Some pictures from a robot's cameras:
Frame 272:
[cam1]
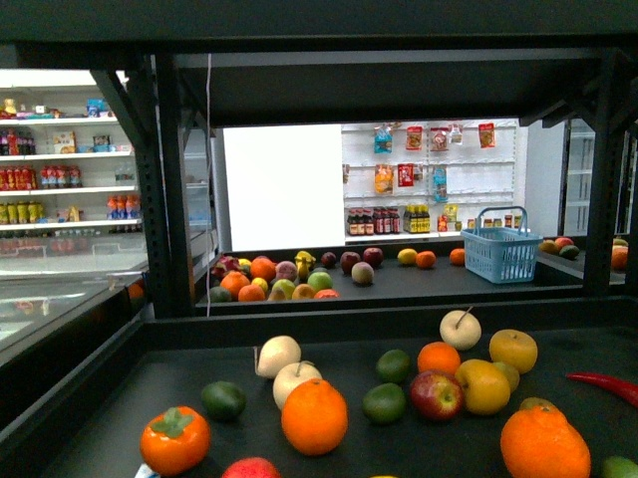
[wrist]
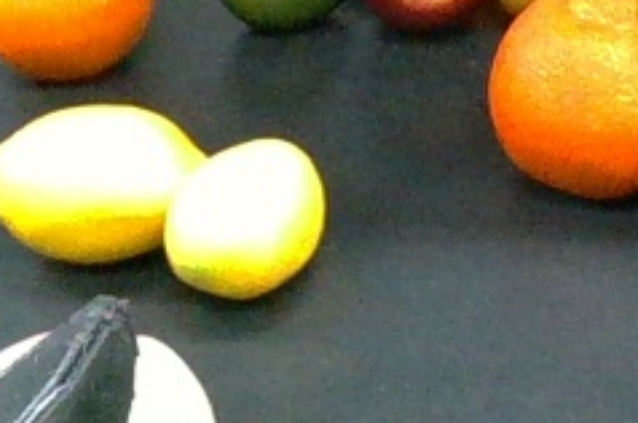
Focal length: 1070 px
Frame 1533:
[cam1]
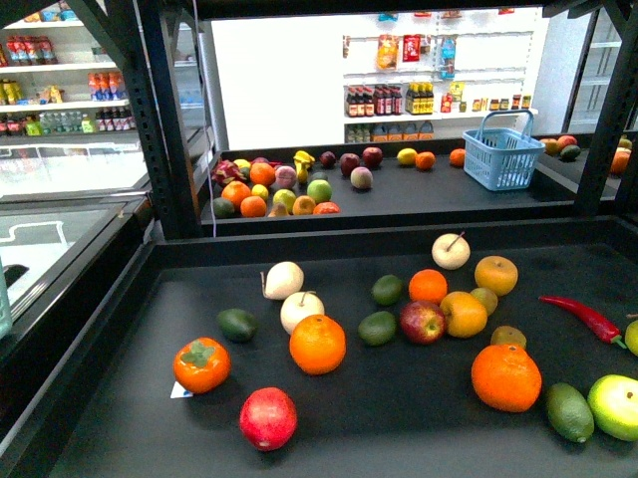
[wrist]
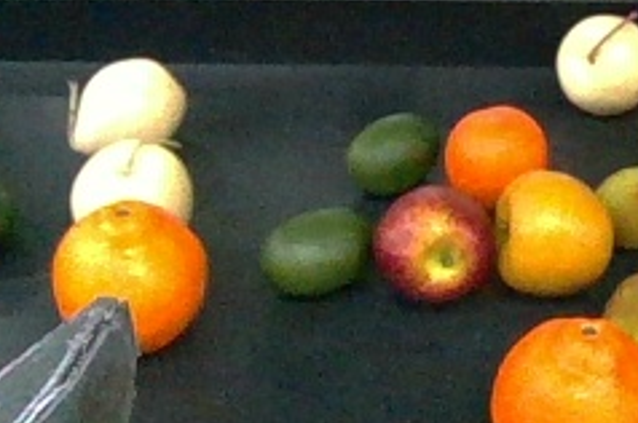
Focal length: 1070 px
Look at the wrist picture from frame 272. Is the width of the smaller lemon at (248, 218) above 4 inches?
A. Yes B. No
B
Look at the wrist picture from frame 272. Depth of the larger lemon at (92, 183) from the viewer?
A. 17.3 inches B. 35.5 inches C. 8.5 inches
A
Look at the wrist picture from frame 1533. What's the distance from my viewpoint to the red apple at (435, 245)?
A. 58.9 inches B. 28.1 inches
B
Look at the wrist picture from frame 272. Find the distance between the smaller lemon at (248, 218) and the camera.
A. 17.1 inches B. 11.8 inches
A
